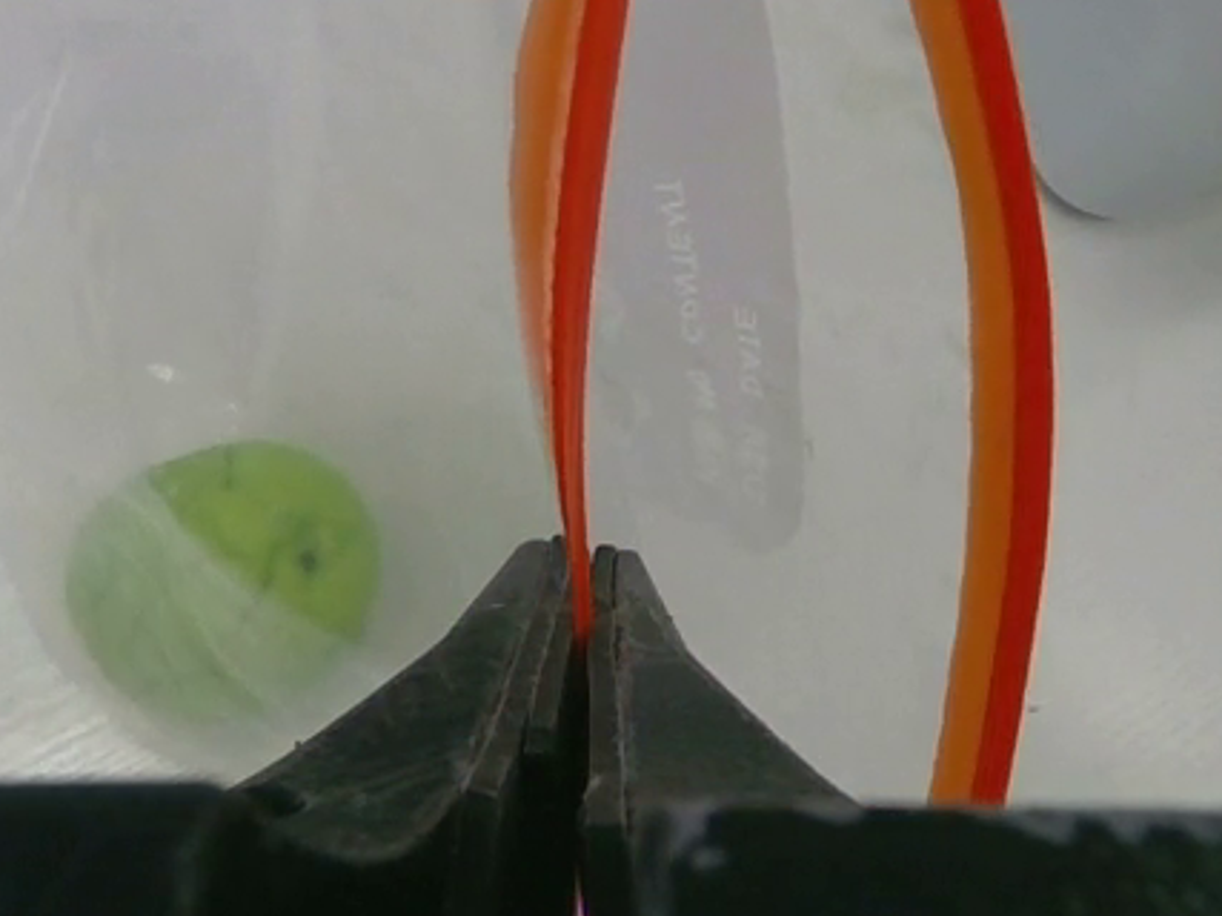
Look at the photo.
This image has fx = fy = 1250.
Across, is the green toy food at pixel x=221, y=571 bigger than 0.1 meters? No
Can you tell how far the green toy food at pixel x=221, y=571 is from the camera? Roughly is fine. Around 33 centimeters
